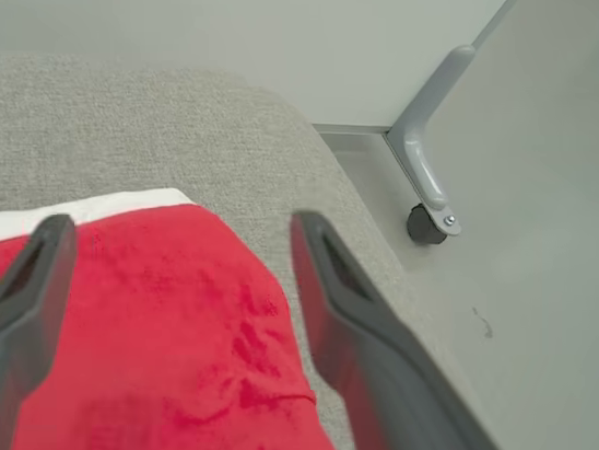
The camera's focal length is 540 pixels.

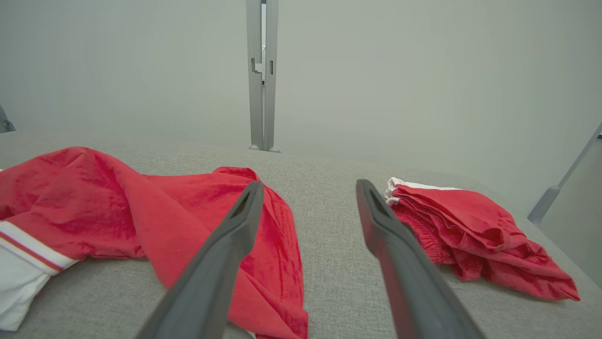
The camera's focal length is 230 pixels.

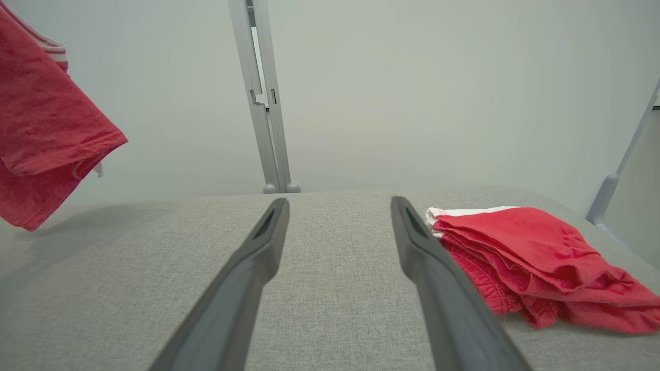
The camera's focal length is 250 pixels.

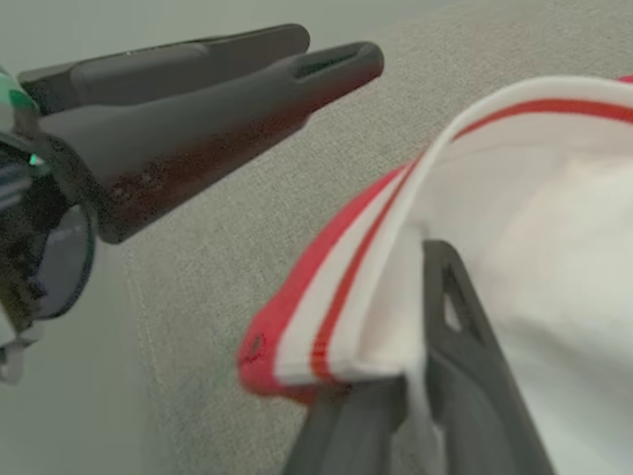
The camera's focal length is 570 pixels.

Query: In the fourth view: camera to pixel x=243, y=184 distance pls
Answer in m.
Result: 0.318
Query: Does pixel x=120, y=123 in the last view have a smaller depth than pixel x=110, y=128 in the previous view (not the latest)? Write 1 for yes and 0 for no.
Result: 1
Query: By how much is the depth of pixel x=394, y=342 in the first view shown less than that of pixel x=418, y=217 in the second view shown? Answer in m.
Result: 0.186
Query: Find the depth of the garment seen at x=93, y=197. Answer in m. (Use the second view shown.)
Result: 0.216
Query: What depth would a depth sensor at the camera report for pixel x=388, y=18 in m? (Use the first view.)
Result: 0.744
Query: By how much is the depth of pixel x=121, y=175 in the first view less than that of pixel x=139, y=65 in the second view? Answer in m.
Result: 0.432
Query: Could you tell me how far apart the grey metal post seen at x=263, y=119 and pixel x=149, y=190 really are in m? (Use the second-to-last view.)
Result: 0.434
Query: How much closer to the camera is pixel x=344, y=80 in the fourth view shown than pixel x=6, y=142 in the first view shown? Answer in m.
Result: 0.083
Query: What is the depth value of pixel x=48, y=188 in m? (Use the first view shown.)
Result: 0.223
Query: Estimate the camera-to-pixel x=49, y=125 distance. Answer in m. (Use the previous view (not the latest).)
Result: 0.292
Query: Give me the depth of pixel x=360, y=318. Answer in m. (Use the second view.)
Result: 0.191
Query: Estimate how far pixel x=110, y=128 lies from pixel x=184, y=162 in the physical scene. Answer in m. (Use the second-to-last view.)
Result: 0.396
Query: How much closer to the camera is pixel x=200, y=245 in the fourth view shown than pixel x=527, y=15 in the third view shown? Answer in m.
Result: 0.241
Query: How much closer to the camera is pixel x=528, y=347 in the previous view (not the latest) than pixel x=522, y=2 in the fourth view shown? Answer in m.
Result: 0.216
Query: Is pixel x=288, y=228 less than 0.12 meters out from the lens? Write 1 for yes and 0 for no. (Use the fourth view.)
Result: 0
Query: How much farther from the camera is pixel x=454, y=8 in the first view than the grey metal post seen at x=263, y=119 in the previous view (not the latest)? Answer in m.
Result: 0.113
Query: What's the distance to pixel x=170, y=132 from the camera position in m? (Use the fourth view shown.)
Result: 0.122
